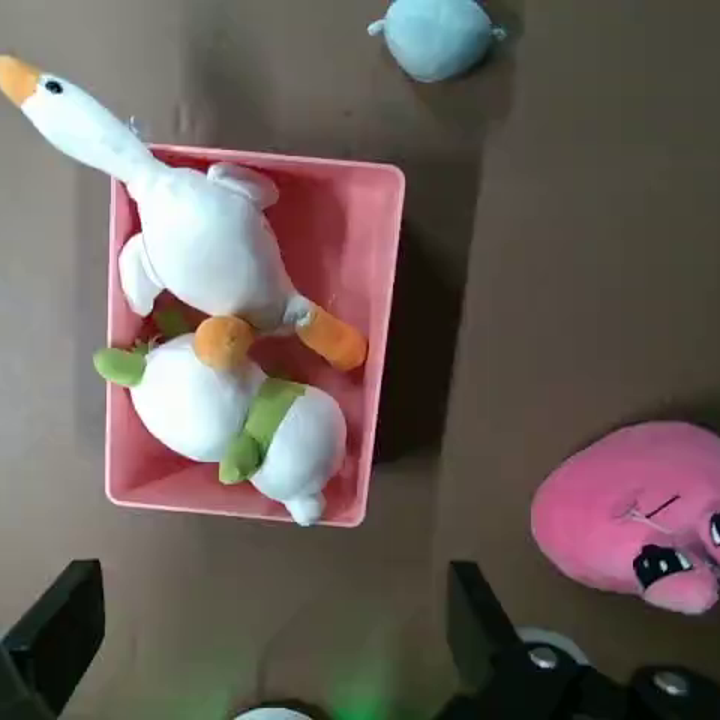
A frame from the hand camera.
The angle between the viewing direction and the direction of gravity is 12°.
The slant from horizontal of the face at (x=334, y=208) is 2°.
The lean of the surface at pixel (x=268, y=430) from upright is 68°.
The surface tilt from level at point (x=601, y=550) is 64°.
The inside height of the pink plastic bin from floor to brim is 0.095 m.
